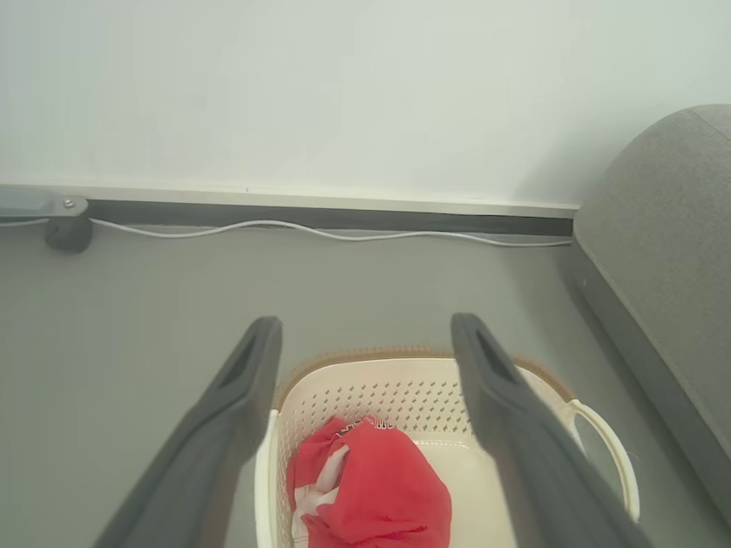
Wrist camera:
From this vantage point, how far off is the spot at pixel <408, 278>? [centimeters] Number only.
71.1
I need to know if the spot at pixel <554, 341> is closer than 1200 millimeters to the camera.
Yes
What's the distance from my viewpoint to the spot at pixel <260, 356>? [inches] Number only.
3.6
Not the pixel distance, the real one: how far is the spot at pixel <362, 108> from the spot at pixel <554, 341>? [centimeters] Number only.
46.2
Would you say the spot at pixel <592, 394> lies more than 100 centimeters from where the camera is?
No
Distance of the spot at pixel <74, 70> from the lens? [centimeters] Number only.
53.3
